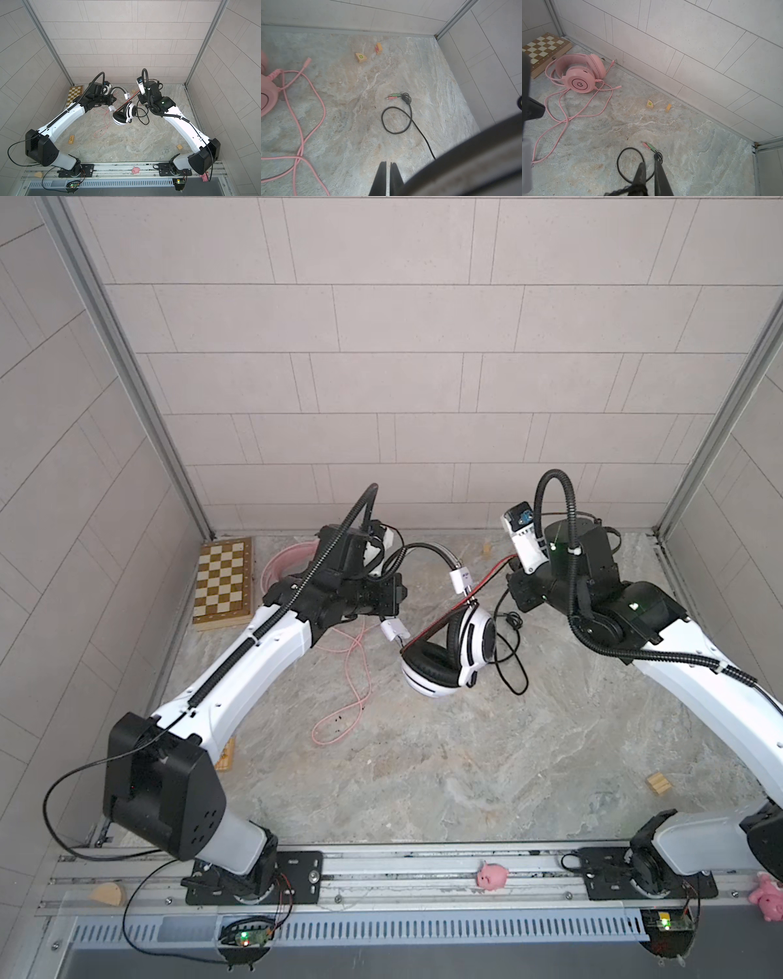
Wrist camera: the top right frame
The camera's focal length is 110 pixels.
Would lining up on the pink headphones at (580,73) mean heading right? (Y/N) N.
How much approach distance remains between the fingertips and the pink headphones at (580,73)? 13.4 inches.
